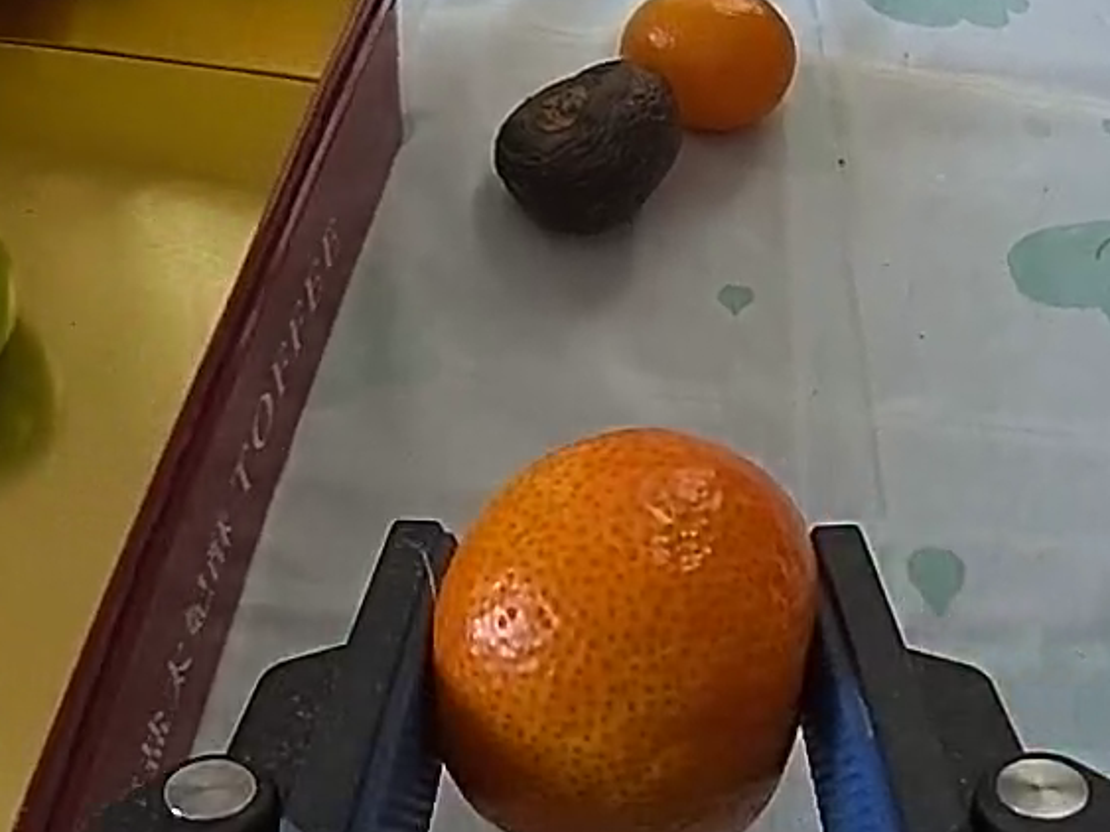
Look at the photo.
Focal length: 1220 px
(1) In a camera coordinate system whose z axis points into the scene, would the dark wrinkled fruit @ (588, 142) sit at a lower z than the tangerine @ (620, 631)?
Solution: No.
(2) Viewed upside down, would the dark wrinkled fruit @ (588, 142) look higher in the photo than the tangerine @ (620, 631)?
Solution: No.
